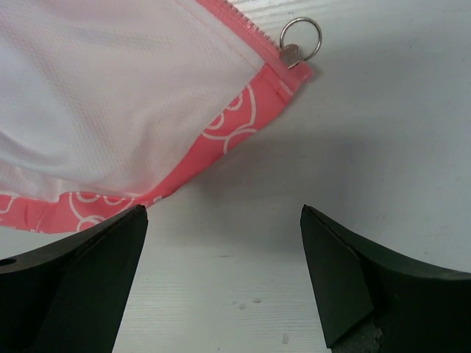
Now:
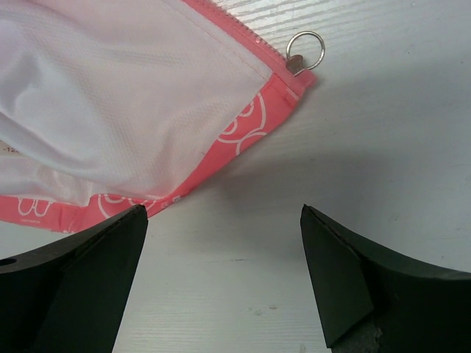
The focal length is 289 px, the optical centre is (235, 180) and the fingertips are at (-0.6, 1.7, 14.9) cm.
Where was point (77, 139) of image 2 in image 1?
[42, 131]
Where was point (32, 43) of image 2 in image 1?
out of view
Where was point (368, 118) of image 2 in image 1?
[364, 115]
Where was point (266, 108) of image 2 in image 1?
[257, 102]
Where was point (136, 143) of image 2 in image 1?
[111, 136]
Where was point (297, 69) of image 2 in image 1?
[292, 61]
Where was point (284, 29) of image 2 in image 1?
[278, 13]
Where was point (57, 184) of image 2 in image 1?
[21, 179]
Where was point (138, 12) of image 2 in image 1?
out of view
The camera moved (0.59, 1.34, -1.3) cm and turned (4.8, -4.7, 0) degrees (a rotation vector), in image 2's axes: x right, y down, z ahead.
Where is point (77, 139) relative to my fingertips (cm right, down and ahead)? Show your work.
Match in image 1: (42, 131)
Lens distortion: small
Without the rotation = (42, 131) rotated by (-4.8, 4.7, 0) degrees = (76, 157)
Parallax in y = 157 - 139 = 18 px
Pixels from centre = 157 - 180 = -23 px
Depth = (focal length * move down - pixels from centre * move ahead) / parallax = (289 * 1.34 - (-23) * (-1.3)) / 18 = (387.26 - 29.9) / 18 = 357.36 / 18 = 19.9 cm
Right of the camera = (x - centre x) * depth / focal length = (77 - 235) * 19.9 / 289 = -10.9 cm
Down from the camera = (y - centre y) * depth / focal length = (139 - 180) * 19.9 / 289 = -2.8 cm
From the fingertips = (right, down, depth) - fingertips = (-10.9, -2.8, 19.9) - (-0.6, 1.7, 14.9) = (-10.3, -4.5, 5.0) cm
Between the fingers? no
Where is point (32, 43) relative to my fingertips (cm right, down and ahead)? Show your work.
Match in image 1: out of view, so can't triangulate
Depth ≈ 17.6 cm
Right of the camera ≈ -12.6 cm
Down from the camera ≈ -8.5 cm
From the fingertips = (right, down, depth) - fingertips = (-12.6, -8.5, 17.6) - (-0.6, 1.7, 14.9) = (-12.0, -10.2, 2.7) cm
Between the fingers? no
